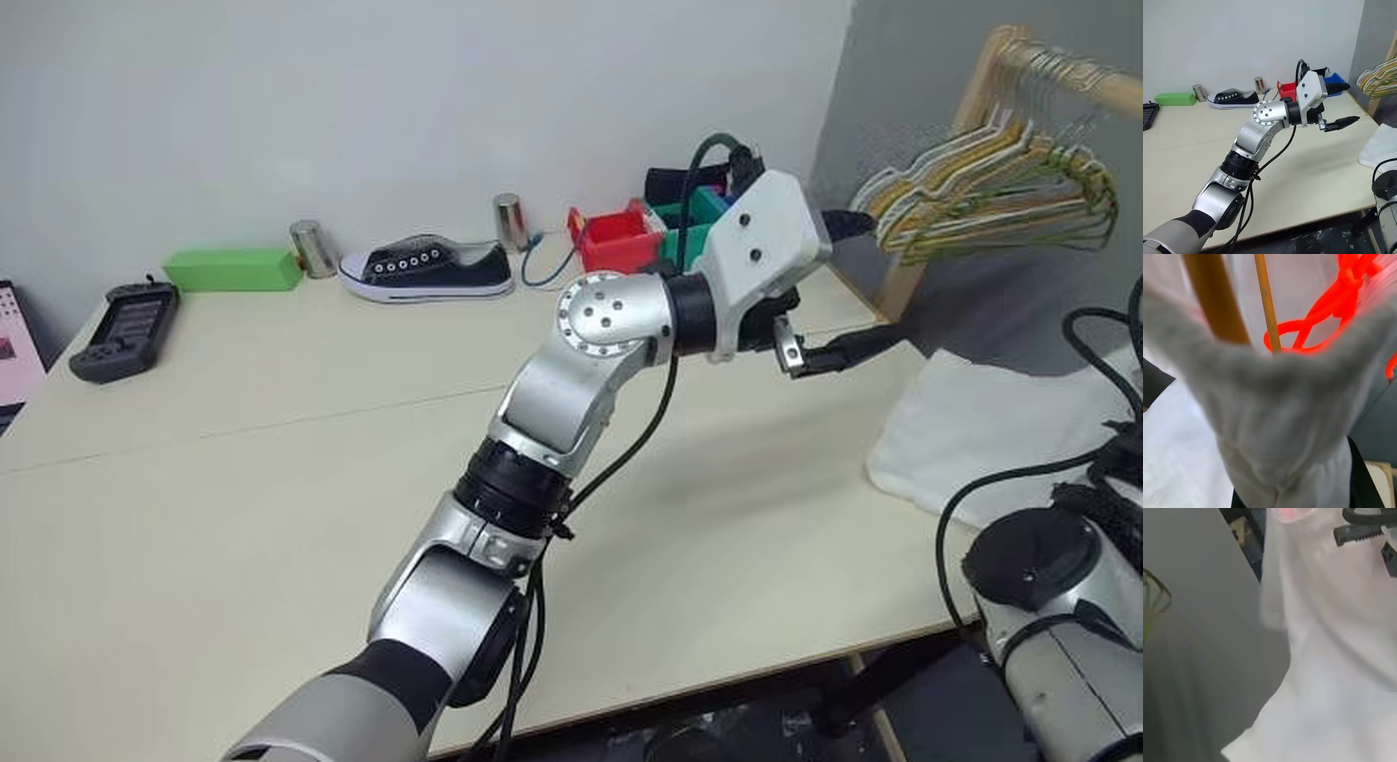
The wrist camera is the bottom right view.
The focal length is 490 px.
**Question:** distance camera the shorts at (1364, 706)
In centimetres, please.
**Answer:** 42 cm

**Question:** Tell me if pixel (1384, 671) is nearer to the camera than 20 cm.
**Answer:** no

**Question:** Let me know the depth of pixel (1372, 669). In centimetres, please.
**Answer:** 40 cm

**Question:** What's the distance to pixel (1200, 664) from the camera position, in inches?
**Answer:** 32 in

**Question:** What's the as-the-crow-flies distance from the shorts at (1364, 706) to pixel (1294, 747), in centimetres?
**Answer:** 8 cm

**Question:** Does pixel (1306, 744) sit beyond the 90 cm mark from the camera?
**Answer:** no

